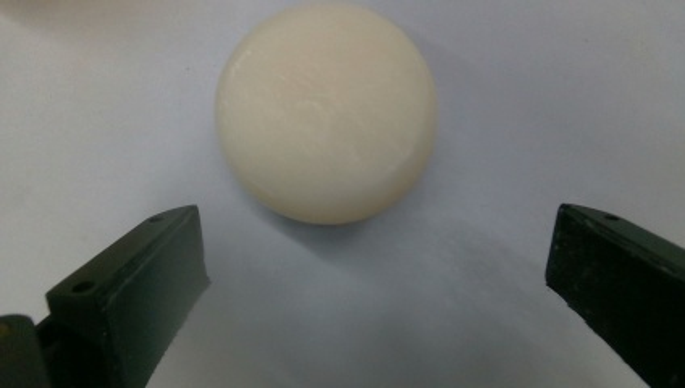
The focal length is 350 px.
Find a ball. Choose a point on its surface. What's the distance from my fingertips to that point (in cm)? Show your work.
Where the fingertips would meet: at (369, 214), depth ≈ 11.2 cm
Ball: at (325, 113), depth ≈ 9.7 cm
Forward = object depth - fingertip depth = 9.7 - 11.2 = -1.5 cm
Right of the fingertips ≈ -1.3 cm
Down from the fingertips ≈ -2.8 cm
Total distance = √(forward² + right² + down²) = √((-1.5)² + (-1.3)² + (-2.8)²) = 3.4 cm
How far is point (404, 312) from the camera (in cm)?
12.5
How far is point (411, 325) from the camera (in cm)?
12.4
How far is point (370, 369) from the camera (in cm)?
12.3
